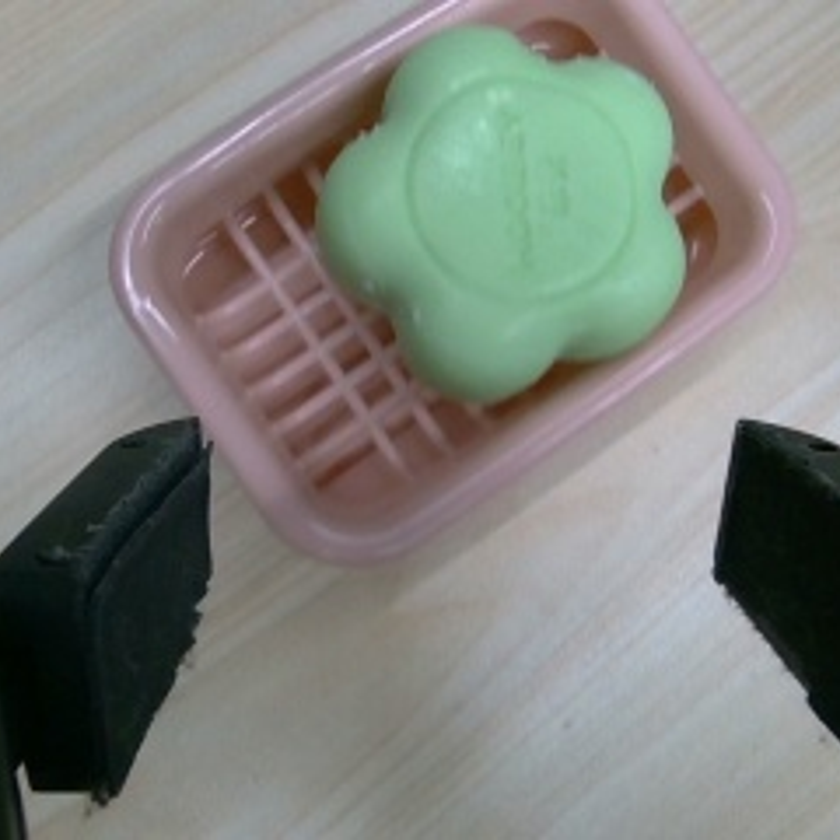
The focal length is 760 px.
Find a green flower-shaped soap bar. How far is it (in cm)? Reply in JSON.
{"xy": [498, 236], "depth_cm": 12.6}
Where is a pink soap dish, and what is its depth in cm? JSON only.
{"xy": [365, 460], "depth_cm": 16.1}
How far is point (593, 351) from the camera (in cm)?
13.4
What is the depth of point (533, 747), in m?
0.172
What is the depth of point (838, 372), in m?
0.183
